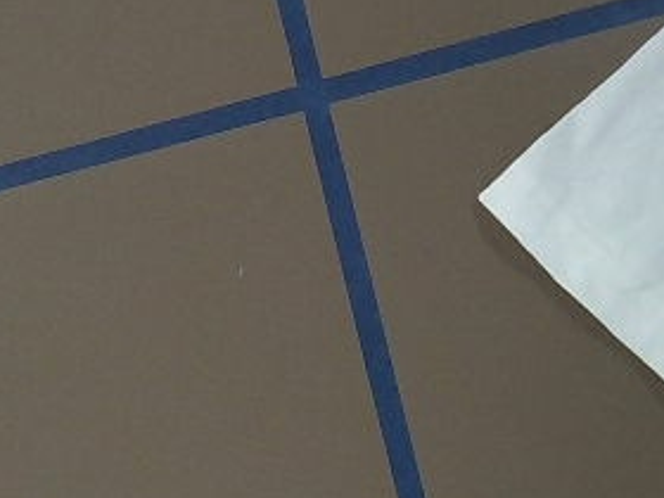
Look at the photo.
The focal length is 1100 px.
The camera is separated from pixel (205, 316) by 0.418 m.
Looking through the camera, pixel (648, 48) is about 0.411 m away.
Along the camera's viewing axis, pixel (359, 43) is 0.424 m out.
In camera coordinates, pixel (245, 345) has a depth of 0.416 m.
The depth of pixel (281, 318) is 0.415 m.
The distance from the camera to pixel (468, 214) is 0.413 m.
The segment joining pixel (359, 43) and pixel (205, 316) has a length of 0.120 m.
